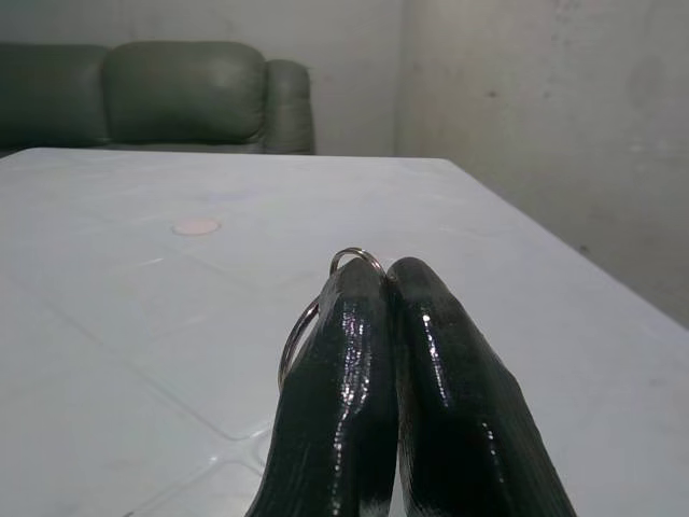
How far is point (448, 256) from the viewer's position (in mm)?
420

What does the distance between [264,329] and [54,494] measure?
0.465ft

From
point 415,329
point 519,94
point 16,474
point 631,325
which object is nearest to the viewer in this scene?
point 415,329

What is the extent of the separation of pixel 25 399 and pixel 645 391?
0.347 m

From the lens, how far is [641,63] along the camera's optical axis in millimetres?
527

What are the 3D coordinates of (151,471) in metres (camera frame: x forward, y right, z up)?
(0.196, -0.086, -0.097)

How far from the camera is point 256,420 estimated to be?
224 millimetres

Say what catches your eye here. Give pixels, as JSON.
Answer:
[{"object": "thin metal key ring", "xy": [293, 343]}]

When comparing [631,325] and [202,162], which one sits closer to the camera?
[631,325]

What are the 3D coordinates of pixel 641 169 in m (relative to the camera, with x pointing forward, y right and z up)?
(0.528, 0.358, 0.102)

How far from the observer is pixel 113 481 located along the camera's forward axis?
19.1 cm

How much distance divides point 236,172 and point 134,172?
0.614ft

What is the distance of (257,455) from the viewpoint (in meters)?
0.205

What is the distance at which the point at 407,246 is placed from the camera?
1.445 ft

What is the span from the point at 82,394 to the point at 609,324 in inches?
13.77

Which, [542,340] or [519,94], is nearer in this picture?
[542,340]

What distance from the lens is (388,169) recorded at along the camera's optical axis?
2.677 ft

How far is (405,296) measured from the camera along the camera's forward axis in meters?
0.078
